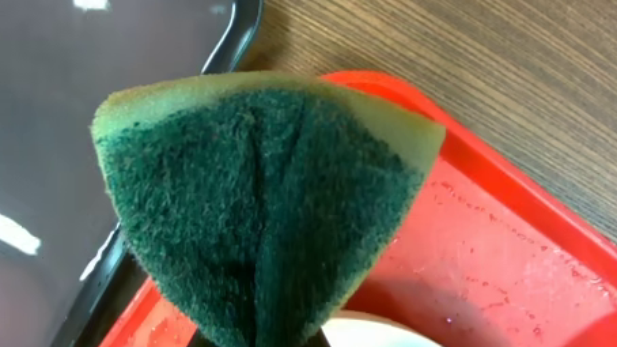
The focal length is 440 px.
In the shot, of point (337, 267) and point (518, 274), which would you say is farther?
point (518, 274)

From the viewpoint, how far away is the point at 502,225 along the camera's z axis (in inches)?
9.35

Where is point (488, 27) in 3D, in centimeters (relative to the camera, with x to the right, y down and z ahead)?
(8.2, -6.7, 20.9)

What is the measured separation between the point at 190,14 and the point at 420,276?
17.2 cm

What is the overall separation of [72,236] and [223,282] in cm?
16.4

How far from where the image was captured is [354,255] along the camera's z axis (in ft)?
0.24

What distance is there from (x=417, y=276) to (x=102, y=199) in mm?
163

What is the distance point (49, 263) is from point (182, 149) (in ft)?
0.58

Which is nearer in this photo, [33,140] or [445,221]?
[33,140]

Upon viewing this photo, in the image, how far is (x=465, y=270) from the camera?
0.796 ft

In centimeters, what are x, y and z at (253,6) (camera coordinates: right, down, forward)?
(-2.2, -6.6, 17.0)

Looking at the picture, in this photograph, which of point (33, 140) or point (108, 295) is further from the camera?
point (108, 295)

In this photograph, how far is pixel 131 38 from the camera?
17.8 centimetres

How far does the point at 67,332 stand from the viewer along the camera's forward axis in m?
0.21

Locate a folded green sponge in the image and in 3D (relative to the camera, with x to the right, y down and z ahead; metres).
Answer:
(261,210), at (-0.008, 0.006, 0.070)

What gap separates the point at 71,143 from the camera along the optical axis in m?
0.19

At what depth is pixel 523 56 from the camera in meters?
0.22

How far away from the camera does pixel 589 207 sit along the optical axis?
9.71 inches
